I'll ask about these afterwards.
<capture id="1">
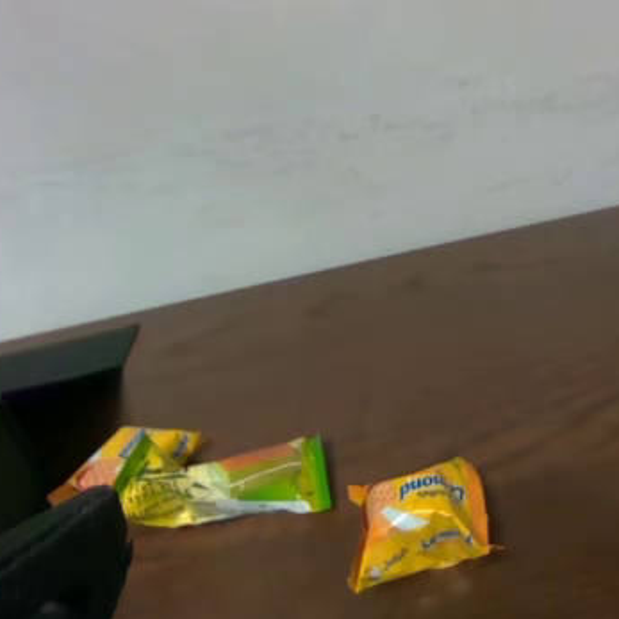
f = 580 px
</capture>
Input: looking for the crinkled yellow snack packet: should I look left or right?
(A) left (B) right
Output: (B)
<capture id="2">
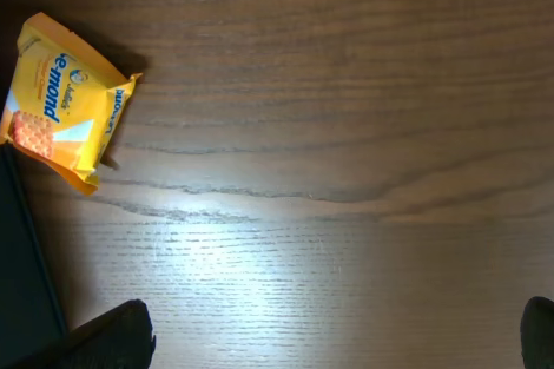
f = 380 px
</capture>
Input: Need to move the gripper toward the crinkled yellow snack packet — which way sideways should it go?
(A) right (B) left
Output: (B)
